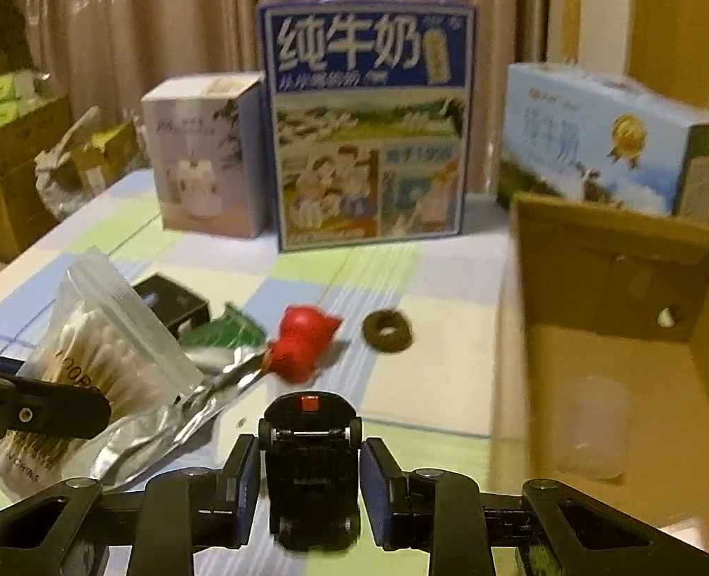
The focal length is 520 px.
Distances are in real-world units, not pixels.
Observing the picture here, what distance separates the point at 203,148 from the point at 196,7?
1183mm

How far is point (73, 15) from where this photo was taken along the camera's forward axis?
150.7cm

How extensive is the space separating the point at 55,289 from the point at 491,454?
0.488m

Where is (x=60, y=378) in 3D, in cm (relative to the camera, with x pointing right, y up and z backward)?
(-10.7, -3.2, -17.0)

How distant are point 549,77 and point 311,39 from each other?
0.931 feet

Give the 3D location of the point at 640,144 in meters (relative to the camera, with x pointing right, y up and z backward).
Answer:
(0.296, 0.151, -0.472)

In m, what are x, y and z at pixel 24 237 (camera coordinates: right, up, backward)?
(-0.836, 0.143, -1.155)

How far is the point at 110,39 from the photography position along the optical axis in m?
1.532

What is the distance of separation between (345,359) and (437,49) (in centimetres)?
32.7

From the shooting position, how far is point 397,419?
38.4 centimetres

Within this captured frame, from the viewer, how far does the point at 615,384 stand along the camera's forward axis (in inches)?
15.14

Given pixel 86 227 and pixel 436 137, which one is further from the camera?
pixel 86 227

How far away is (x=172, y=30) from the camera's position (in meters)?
1.492

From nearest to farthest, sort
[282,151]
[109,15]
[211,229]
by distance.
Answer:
[282,151] < [211,229] < [109,15]

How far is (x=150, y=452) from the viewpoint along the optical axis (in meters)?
0.332

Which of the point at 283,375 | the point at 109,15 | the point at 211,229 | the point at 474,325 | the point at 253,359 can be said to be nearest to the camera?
the point at 253,359

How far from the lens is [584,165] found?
0.550 m

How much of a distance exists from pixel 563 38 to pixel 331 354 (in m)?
0.881

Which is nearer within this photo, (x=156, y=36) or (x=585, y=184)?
(x=585, y=184)

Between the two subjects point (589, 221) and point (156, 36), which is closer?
point (589, 221)

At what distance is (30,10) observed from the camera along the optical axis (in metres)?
1.537

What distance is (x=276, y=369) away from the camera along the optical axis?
406 mm
